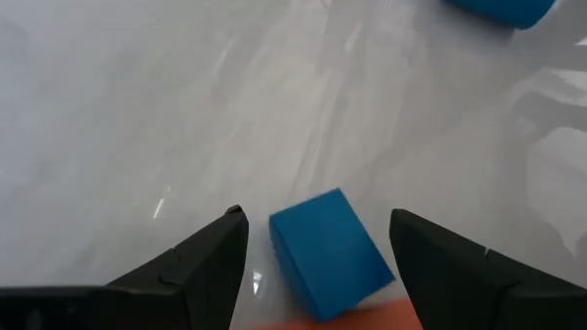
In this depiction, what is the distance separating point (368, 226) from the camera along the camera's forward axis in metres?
0.142

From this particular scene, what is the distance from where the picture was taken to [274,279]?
0.125 m

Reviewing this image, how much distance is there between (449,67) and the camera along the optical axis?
0.622ft

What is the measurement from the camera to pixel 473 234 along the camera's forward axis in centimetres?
15.3

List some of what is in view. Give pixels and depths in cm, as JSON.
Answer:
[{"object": "orange-red block", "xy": [353, 323], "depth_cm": 11.5}, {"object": "blue block", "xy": [329, 253], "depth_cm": 10.9}]

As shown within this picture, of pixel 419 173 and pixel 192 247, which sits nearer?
pixel 192 247

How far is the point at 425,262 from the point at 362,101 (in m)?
0.101

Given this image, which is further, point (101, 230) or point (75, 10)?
point (75, 10)

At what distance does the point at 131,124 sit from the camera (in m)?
0.132

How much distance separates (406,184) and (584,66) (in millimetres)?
183

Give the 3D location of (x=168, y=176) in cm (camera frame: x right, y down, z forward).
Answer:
(-5.1, 0.5, 12.9)

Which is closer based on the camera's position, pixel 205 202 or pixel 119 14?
pixel 205 202

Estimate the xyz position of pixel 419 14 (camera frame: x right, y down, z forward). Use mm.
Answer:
(79, -95, 200)

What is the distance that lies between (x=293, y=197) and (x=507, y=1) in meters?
0.179

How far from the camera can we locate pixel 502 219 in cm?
16.1

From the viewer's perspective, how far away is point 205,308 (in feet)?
0.224

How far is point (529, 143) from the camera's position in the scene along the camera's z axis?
18.4 cm

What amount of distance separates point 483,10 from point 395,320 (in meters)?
0.192
